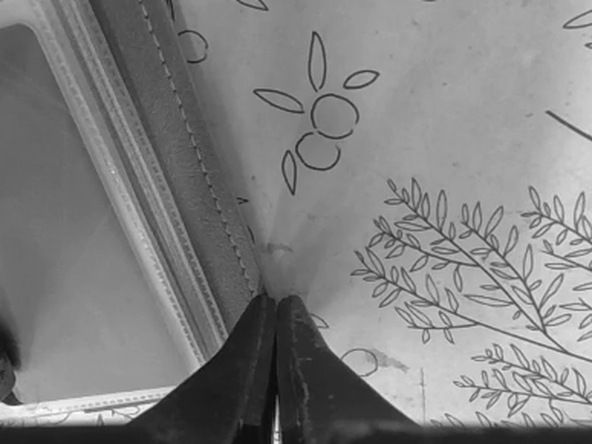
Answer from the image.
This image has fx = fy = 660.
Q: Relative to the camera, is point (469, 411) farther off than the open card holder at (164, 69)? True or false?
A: true
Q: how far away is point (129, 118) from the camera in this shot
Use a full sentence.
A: The z-distance from the camera to point (129, 118) is 13 centimetres.
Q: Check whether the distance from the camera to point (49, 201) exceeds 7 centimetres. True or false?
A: true
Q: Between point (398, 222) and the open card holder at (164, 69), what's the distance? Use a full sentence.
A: The straight-line distance between point (398, 222) and the open card holder at (164, 69) is 6 centimetres.
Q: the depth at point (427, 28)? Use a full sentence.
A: The distance from the camera to point (427, 28) is 12 centimetres.
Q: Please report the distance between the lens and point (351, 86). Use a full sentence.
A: Point (351, 86) sits 13 centimetres from the camera.
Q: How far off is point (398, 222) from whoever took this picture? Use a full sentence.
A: Along the camera's viewing axis, point (398, 222) is 14 centimetres out.
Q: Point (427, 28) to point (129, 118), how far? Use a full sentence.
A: Point (427, 28) and point (129, 118) are 6 centimetres apart.
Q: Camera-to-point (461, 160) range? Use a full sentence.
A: Relative to the camera, point (461, 160) sits at a depth of 13 centimetres.
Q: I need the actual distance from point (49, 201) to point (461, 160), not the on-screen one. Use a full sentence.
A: The Euclidean distance from point (49, 201) to point (461, 160) measures 8 centimetres.
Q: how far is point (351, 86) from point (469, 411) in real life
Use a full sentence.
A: The straight-line distance between point (469, 411) and point (351, 86) is 8 centimetres.
